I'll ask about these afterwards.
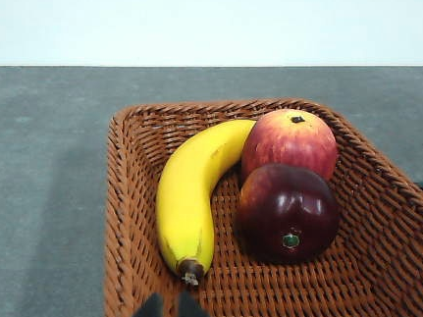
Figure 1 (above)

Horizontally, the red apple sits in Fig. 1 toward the right.
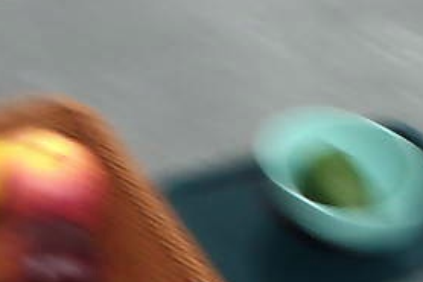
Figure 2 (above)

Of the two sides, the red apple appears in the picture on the left.
